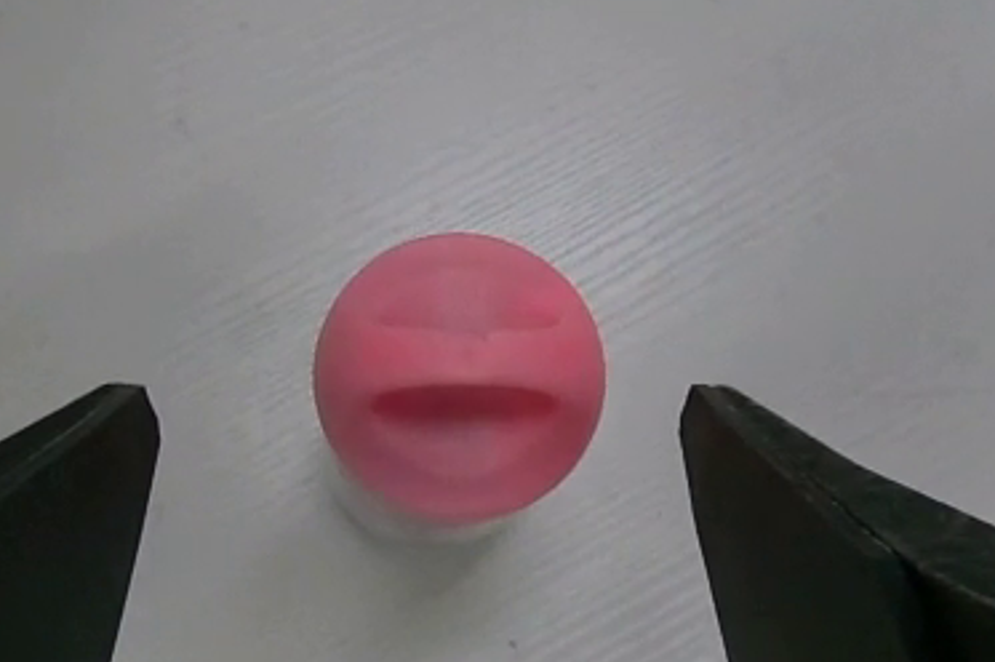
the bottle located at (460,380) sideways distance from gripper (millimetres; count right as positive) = +6
